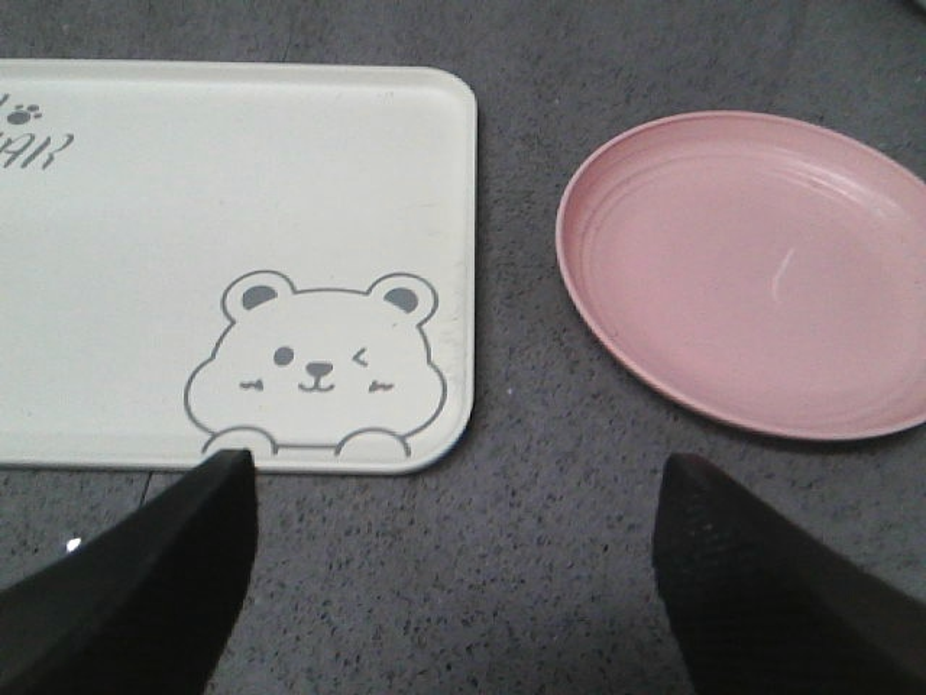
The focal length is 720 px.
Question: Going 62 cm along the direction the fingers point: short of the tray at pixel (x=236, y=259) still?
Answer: No.

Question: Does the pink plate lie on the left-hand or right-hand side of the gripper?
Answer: Right.

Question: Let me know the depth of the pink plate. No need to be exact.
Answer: 36 cm.

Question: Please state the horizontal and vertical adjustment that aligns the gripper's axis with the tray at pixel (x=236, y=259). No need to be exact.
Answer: Left 11 cm and down 3 cm.

